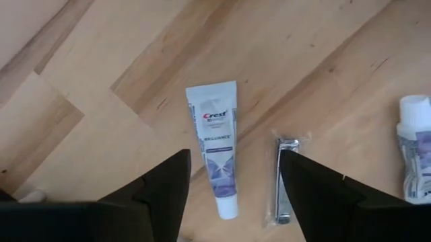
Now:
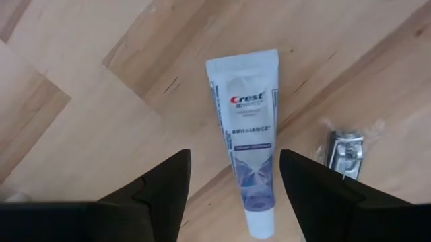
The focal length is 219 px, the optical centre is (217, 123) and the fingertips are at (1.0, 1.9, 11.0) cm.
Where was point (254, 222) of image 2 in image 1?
[222, 206]
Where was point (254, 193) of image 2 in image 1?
[221, 184]
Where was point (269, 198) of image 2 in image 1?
[232, 187]
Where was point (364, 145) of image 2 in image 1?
[300, 148]
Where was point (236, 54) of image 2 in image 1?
[207, 83]
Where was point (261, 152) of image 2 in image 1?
[225, 153]
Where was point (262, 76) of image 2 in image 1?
[226, 99]
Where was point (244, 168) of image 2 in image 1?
[213, 165]
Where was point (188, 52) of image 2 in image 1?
[173, 81]
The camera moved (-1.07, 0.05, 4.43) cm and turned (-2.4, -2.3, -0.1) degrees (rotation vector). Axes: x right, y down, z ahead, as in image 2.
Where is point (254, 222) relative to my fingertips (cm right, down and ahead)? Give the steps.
Same point in image 1: (222, 206)
Lens distortion: small
Without the rotation = (222, 206) rotated by (2.4, 2.3, 0.1) degrees = (231, 196)
Parallax in y = 196 - 222 = -26 px
Pixels from centre = 196 - 123 = 73 px
Depth = (focal length · move down - pixels from centre · move ahead) / parallax = (219 · 0.05 - 73 · 4.43) / (-26) = (10.95 - 323.39) / (-26) = -312.44 / (-26) = 12.0 cm
Right of the camera = (x - centre x) · depth / focal length = (254 - 217) · 12.0 / 219 = 2.0 cm
Down from the camera = (y - centre y) · depth / focal length = (222 - 123) · 12.0 / 219 = 5.4 cm
From the fingertips = (right, down, depth) - fingertips = (2.0, 5.4, 12.0) - (1.0, 1.9, 11.0) = (1.0, 3.5, 1.0) cm
Between the fingers? no
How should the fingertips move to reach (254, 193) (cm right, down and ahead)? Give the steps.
Same point in image 1: (221, 184)
Lens distortion: small
Without the rotation = (221, 184) rotated by (2.4, 2.3, 0.1) degrees = (230, 174)
Parallax in x = 230 - 254 = -24 px
Pixels from centre = 230 - 217 = 13 px
Depth = (focal length · move right - pixels from centre · move ahead) / parallax = (219 · (-1.07) - 13 · 4.43) / (-24) = (-234.33 - 57.59) / (-24) = -291.92 / (-24) = 12.2 cm
Right of the camera = (x - centre x) · depth / focal length = (254 - 217) · 12.2 / 219 = 2.1 cm
Down from the camera = (y - centre y) · depth / focal length = (193 - 123) · 12.2 / 219 = 3.9 cm
From the fingertips = (right, down, depth) - fingertips = (2.1, 3.9, 12.2) - (1.0, 1.9, 11.0) = (1.1, 2.0, 1.2) cm
Between the fingers? no
